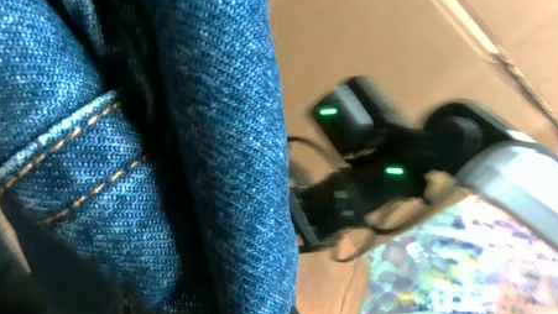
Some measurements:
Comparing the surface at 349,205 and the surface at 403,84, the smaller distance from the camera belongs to the surface at 349,205.
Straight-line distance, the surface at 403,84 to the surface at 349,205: 0.510 meters.
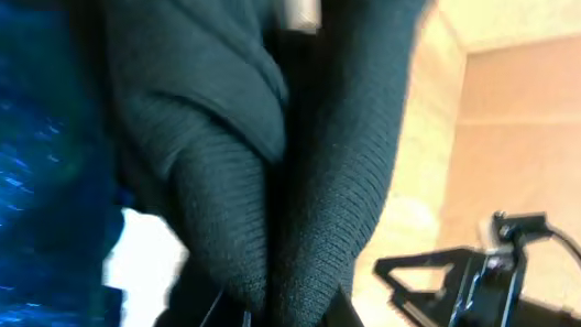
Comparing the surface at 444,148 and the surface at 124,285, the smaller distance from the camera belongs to the surface at 124,285.
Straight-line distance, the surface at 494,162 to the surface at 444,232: 0.196 meters.
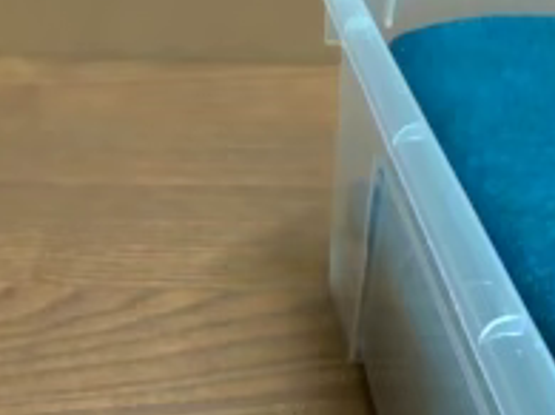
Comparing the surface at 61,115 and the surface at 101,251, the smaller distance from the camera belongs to the surface at 101,251.
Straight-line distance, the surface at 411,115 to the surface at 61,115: 0.320 meters.
